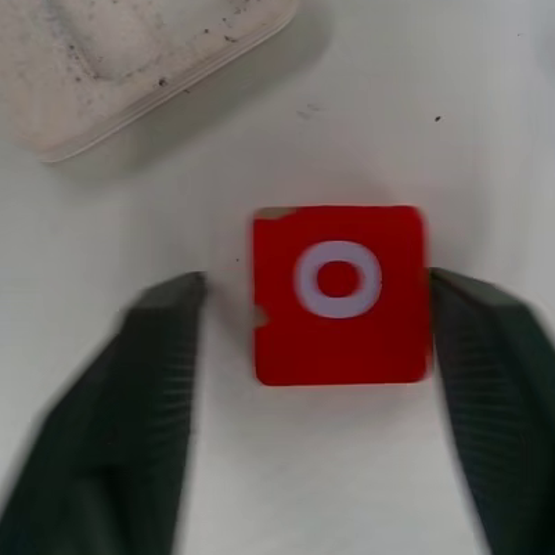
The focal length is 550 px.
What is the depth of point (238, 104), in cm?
11.2
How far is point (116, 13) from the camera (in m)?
0.11
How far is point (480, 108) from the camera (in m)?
0.12
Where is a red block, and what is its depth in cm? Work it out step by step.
Location: (341, 276)
Edges: (339, 206), (344, 384)
Size in pixels = √((344 − 339)² + (384 − 206)²) = 178 px
Actual size ≈ 3.3 cm
Depth = focal length × actual size / size in pixels = 550 × 3.3 / 178 = 10.2 cm
